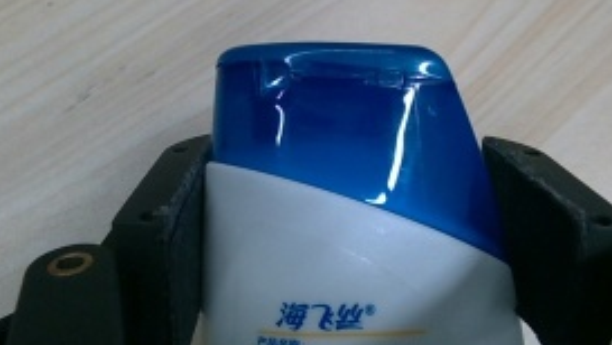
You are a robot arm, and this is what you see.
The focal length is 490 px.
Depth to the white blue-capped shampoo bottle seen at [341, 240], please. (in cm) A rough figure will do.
8 centimeters.
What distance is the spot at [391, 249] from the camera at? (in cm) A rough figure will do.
8 centimeters.
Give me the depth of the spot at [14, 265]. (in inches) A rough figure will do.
5 inches.
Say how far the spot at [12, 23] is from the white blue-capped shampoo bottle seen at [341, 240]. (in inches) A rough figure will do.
5 inches.
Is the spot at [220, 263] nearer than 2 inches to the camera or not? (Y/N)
N.
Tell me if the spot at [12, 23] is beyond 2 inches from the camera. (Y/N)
Y.
